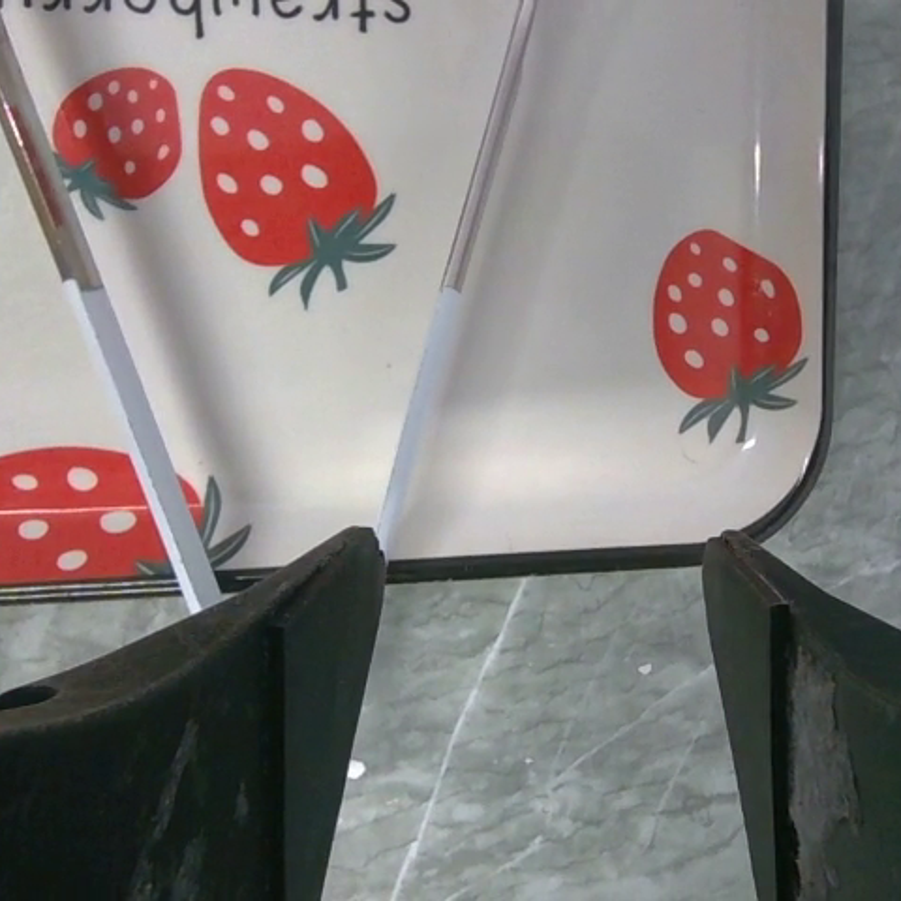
Give the along-axis distance from the fingertip plane to the strawberry tray at (588, 188). No need to be exact. Answer in a sentence.
Answer:
The remaining forward travel before the fingers are even with the strawberry tray at (588, 188) is 5 in.
need to line the fingers up with the strawberry tray at (588, 188), which way, left or right? Answer in a sentence.
Answer:
Measured against the claw, the strawberry tray at (588, 188) lies right.
